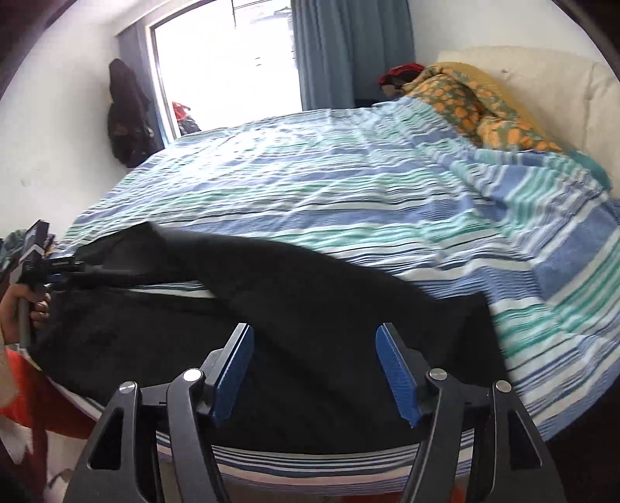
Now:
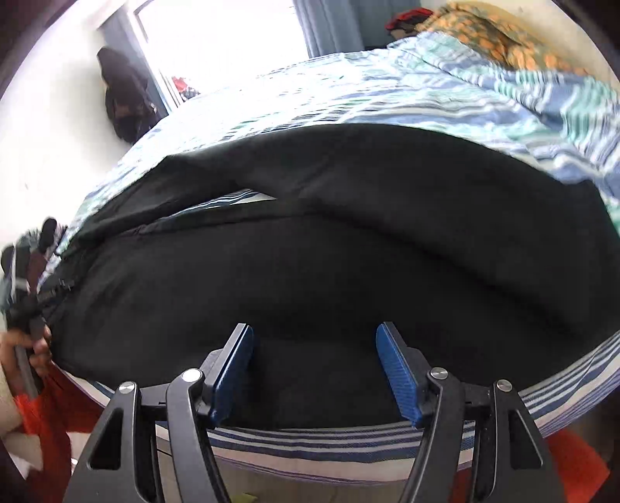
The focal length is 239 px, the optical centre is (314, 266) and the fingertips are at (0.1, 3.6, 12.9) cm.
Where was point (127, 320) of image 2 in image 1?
[118, 361]
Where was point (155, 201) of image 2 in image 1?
[135, 263]
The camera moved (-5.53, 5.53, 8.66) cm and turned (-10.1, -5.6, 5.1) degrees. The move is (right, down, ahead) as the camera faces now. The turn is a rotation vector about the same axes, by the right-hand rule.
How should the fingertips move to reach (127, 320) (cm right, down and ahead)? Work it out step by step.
Match in image 1: (118, 361)
Lens distortion: too large to triangulate
Depth ≈ 14.2 cm
Right of the camera ≈ -14.7 cm
Down from the camera ≈ 4.3 cm
Offset = (right, down, depth) - fingertips = (-14.7, 4.3, 14.2) - (0.1, 3.6, 12.9) = (-14.8, 0.7, 1.3) cm
Between the fingers? no
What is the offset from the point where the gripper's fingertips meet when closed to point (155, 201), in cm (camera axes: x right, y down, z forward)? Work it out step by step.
Match in image 1: (135, 263)
Lens distortion: too large to triangulate
Depth ≈ 24.5 cm
Right of the camera ≈ -20.1 cm
Down from the camera ≈ -8.3 cm
Offset = (right, down, depth) - fingertips = (-20.1, -8.3, 24.5) - (0.1, 3.6, 12.9) = (-20.2, -11.9, 11.6) cm
Between the fingers? no
